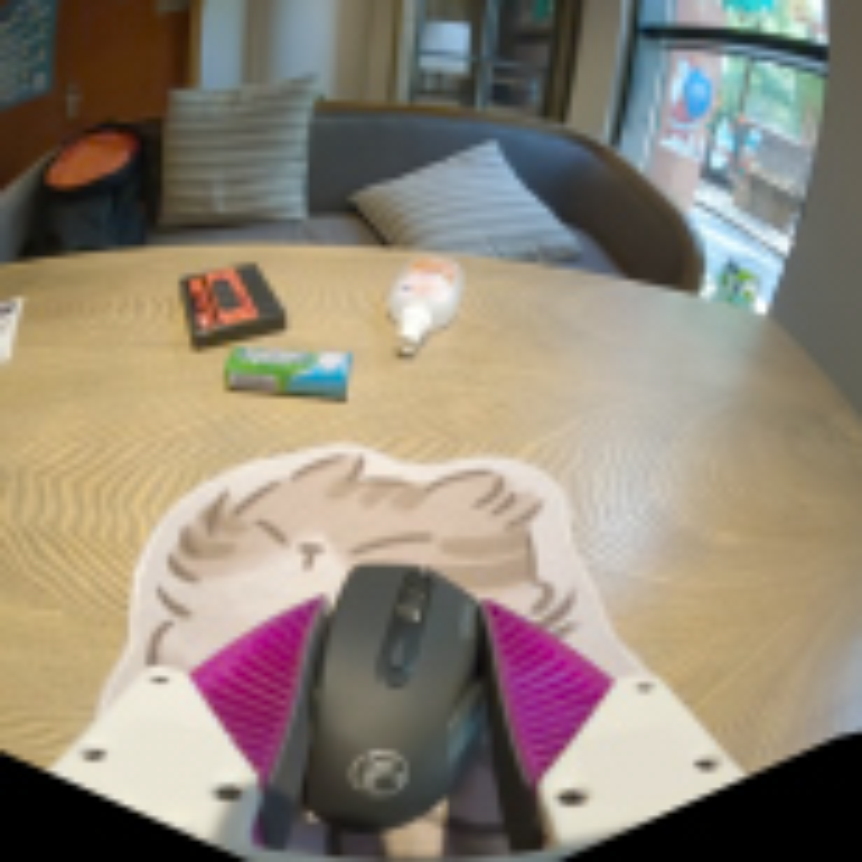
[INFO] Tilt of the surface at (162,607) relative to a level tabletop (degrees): 1
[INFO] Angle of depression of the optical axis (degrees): 41
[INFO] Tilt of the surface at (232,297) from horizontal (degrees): 1
